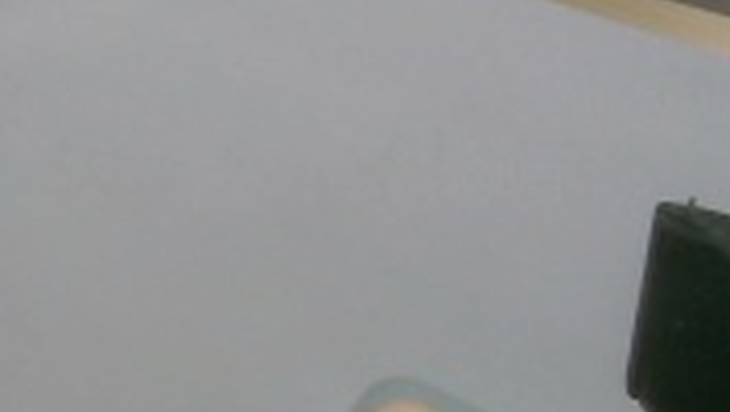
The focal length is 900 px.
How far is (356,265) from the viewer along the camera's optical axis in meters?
0.296

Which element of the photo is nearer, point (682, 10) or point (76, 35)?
point (76, 35)

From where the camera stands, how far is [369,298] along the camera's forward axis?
28.5cm

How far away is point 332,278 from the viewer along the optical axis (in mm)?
289

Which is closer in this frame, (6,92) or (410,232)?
(410,232)

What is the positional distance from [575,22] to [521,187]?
6.03 inches

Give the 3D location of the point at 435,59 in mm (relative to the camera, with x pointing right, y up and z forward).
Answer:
(30, 67, 417)

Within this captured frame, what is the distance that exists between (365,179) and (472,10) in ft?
0.538

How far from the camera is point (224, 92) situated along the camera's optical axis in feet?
1.224

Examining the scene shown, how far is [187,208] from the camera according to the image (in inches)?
12.13

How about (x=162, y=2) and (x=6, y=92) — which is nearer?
(x=6, y=92)

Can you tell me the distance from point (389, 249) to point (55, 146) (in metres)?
0.133

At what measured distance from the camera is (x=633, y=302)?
298mm

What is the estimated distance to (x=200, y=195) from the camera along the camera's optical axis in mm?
315

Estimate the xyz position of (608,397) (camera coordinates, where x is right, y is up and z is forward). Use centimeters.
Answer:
(6.6, -5.3, 26.4)

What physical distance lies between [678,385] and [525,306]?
0.629ft

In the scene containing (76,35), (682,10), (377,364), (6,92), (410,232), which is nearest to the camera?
(377,364)

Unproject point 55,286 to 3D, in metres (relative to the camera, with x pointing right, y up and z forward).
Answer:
(-0.096, -0.025, 0.269)

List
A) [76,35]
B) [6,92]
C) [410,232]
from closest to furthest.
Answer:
[410,232] < [6,92] < [76,35]

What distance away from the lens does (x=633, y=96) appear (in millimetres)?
407

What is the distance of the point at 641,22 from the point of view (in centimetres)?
50.7

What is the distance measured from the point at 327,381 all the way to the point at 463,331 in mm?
47

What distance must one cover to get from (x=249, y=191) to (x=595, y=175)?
0.430 feet
